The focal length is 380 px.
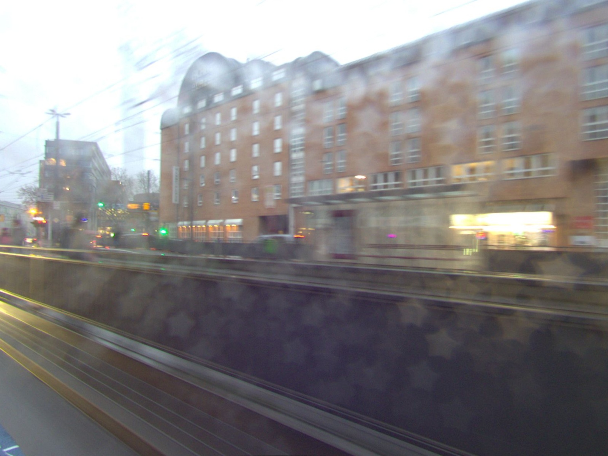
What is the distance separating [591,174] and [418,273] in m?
23.3

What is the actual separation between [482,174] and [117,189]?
29.5 meters

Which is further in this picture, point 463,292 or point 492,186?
point 492,186

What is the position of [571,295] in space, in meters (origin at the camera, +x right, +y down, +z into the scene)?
(6.00, 1.48, 8.96)

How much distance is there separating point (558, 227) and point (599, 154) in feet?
17.8

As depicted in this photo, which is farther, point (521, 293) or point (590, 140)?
point (590, 140)

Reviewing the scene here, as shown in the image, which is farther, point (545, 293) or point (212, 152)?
point (212, 152)

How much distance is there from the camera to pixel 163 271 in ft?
53.8

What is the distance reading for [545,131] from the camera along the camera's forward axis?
95.3 feet

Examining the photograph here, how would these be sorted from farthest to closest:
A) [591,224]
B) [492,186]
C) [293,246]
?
[591,224] > [492,186] > [293,246]

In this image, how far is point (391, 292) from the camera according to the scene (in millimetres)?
10623

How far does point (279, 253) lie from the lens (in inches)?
753

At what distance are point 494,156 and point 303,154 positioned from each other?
1964cm

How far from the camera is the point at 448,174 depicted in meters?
33.3

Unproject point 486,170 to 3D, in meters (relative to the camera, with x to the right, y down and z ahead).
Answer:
(17.13, -5.32, 36.91)

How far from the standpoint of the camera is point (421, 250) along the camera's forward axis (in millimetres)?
14488

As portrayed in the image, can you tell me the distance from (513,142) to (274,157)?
25282 mm

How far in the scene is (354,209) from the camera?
1590cm

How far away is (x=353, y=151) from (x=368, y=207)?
24.4m

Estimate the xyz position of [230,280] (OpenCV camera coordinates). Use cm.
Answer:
(-259, 178, 1311)

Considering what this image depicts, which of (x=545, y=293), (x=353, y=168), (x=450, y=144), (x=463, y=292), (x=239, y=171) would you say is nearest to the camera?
(x=545, y=293)

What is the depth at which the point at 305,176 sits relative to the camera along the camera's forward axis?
42880 millimetres

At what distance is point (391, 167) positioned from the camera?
3655 cm
